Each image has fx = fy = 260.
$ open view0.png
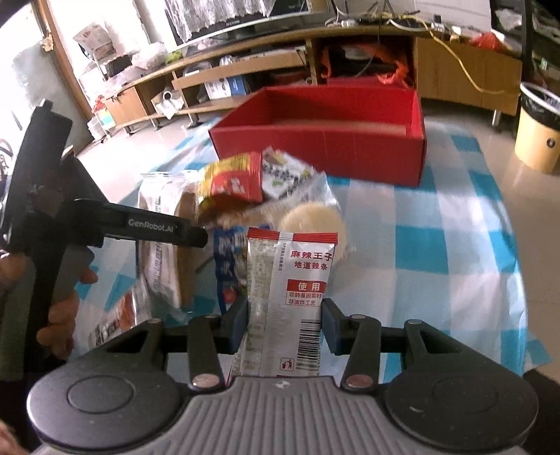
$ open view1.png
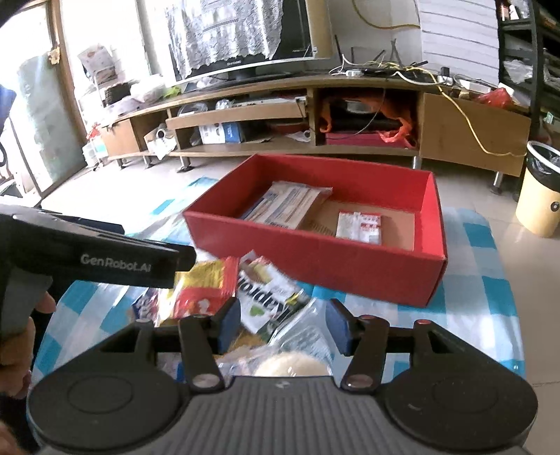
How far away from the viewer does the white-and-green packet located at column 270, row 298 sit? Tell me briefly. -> 22.0 cm.
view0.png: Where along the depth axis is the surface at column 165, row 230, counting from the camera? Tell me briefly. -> 16.6 cm, roughly.
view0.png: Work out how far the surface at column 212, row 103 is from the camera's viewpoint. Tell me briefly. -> Close to 113.9 cm.
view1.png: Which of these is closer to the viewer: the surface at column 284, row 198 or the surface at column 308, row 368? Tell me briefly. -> The closer one is the surface at column 308, row 368.
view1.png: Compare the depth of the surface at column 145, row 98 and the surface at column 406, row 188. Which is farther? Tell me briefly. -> The surface at column 145, row 98 sits farther back.
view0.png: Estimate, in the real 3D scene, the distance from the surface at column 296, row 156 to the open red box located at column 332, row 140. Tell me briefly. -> It's about 5.7 cm.
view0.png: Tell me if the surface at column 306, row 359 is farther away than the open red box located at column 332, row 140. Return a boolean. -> False
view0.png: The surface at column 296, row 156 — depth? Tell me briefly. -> Around 32.3 cm.
